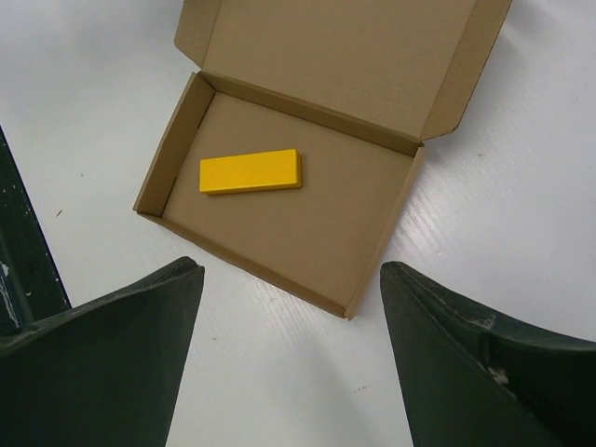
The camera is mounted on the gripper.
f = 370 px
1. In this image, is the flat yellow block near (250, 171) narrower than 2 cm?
No
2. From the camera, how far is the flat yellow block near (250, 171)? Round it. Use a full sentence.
The camera sees the flat yellow block near (250, 171) at a depth of 0.30 m.
